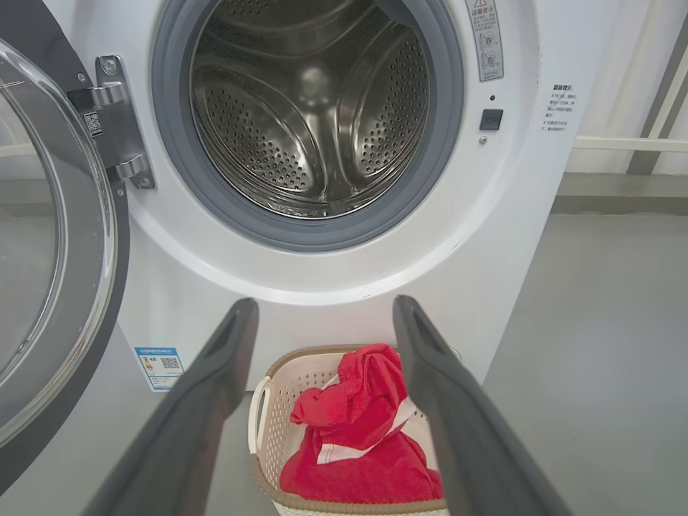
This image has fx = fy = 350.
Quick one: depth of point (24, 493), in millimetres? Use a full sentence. Point (24, 493) is at a depth of 482 millimetres.
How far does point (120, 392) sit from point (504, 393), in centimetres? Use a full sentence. The 3D distance between point (504, 393) and point (120, 392) comes to 69.7 centimetres.
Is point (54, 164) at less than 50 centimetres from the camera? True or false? true
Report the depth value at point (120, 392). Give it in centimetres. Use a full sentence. The distance from the camera to point (120, 392) is 62.7 centimetres.
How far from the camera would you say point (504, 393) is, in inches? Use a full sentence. The distance from the camera to point (504, 393) is 25.0 inches.
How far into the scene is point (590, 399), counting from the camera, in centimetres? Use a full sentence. The range from the camera to point (590, 399) is 62.7 centimetres.
